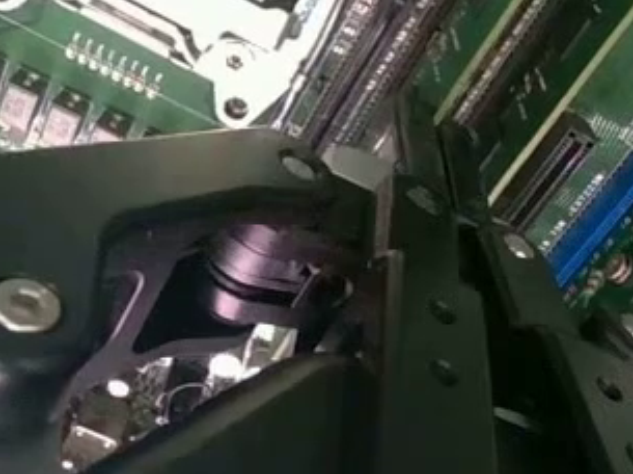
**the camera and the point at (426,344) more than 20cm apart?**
no

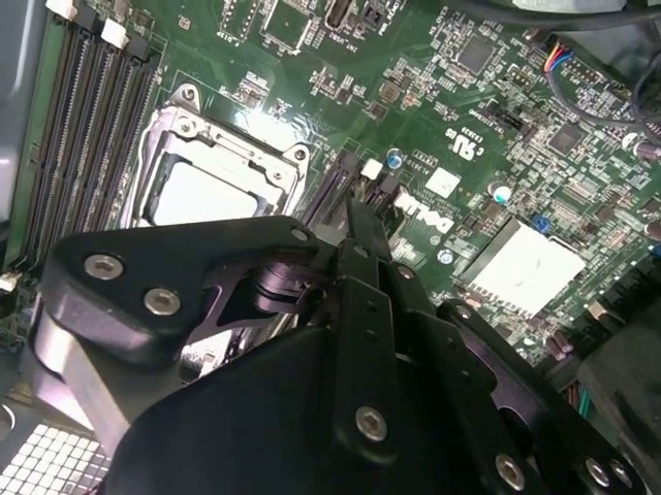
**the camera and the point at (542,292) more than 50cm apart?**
no

